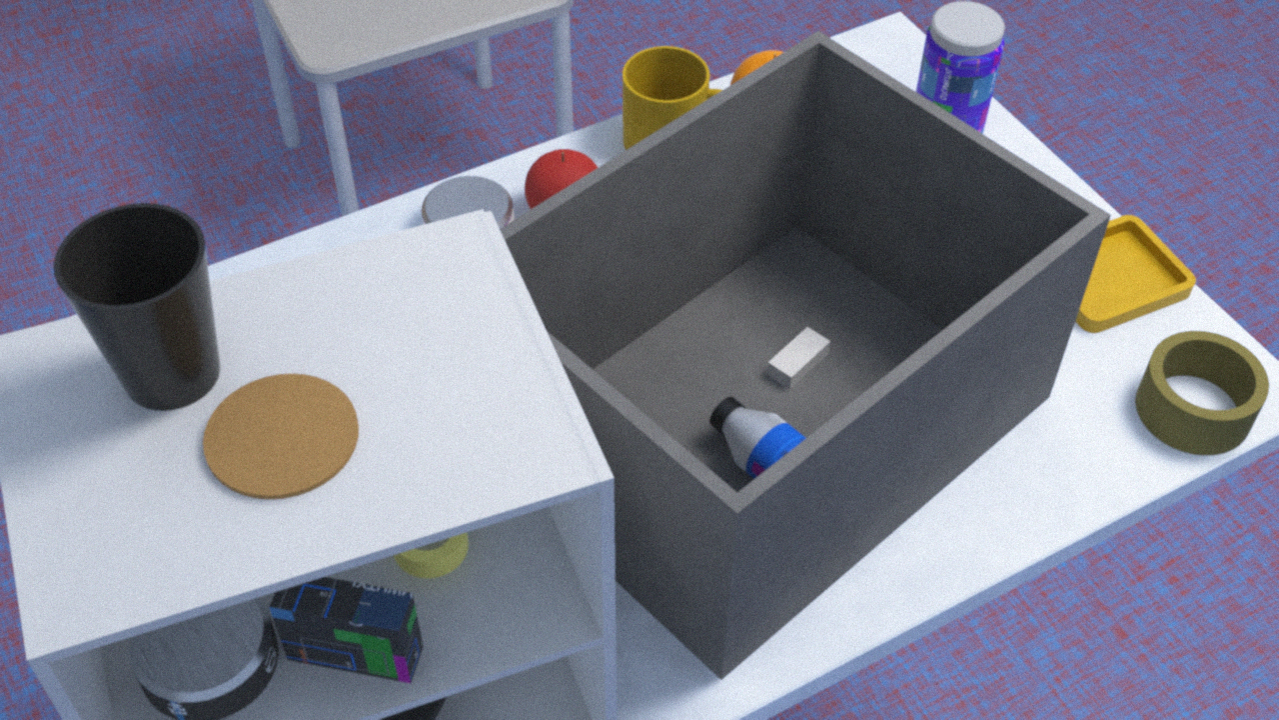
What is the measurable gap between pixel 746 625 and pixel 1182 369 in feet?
1.596

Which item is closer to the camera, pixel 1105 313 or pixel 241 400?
pixel 241 400

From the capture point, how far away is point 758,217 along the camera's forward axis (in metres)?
1.387

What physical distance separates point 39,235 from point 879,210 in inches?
71.09

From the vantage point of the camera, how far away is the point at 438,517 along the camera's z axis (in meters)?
0.825

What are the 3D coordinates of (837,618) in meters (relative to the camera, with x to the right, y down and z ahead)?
(0.153, 0.199, 1.181)

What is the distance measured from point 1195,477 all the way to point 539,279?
1.863 ft

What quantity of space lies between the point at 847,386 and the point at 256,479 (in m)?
0.627

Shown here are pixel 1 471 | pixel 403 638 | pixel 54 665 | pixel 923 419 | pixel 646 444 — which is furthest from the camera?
pixel 923 419

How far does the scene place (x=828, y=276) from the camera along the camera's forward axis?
140.9 cm

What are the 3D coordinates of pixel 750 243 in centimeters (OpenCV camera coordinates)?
(10.2, -10.7, 140.5)

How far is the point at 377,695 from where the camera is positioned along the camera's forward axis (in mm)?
942

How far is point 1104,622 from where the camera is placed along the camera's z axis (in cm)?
216.6

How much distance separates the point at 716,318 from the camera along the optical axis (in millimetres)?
1375

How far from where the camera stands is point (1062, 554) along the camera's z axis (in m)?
1.235

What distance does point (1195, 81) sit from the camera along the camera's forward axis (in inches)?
115.30

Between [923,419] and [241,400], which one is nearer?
[241,400]
